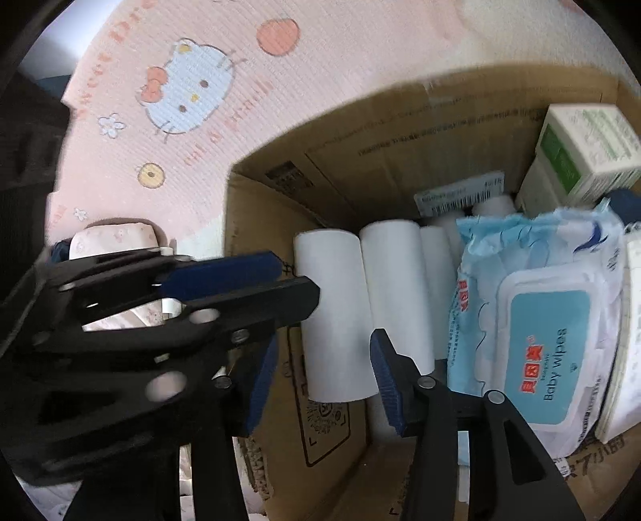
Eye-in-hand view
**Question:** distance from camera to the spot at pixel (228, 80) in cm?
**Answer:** 31.4 cm

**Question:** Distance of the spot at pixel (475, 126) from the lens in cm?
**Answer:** 10.7 cm

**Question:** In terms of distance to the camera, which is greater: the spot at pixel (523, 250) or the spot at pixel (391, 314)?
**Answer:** the spot at pixel (391, 314)

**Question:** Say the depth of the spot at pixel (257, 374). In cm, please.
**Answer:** 8.3 cm

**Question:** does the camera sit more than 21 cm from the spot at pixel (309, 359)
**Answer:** nope

